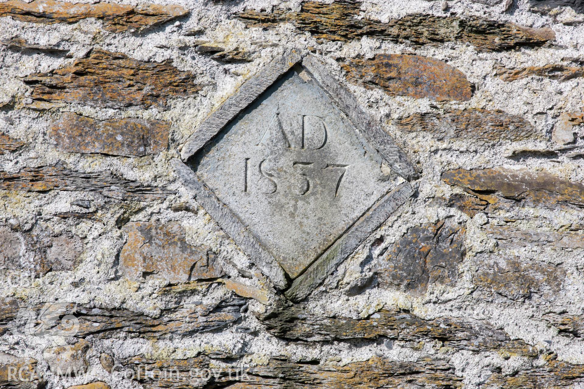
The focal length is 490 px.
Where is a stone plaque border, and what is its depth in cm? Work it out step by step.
Location: (241, 229)
Opposite edges: (252, 77), (338, 264)
Apparent span = √((338 − 252)² + (264 − 77)²) = 206 px
True span ≈ 38.8 cm
Depth = focal length × true span / apparent span = 490 × 38.8 / 206 = 92.3 cm
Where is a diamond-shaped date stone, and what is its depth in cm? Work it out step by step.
Location: (297, 174)
Opposite edges: (214, 113), (372, 230)
Apparent span = √((372 − 214)² + (230 − 113)²) = 197 px
True span ≈ 37.3 cm
Depth = focal length × true span / apparent span = 490 × 37.3 / 197 = 92.8 cm
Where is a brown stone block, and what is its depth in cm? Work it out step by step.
Location: (394, 329)
Opposite edges: (258, 318), (536, 350)
Apparent span = √((536 − 258)² + (350 − 318)²) = 280 px
True span ≈ 53.1 cm
Depth = focal length × true span / apparent span = 490 × 53.1 / 280 = 92.9 cm
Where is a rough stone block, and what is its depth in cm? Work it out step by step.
Location: (111, 81)
Opposite edges: (25, 81), (197, 83)
Apparent span = √((197 − 25)² + (83 − 81)²) = 172 px
True span ≈ 31.9 cm
Depth = focal length × true span / apparent span = 490 × 31.9 / 172 = 90.9 cm
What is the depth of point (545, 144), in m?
0.944
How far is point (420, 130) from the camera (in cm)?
94.4
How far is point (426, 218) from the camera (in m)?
0.936
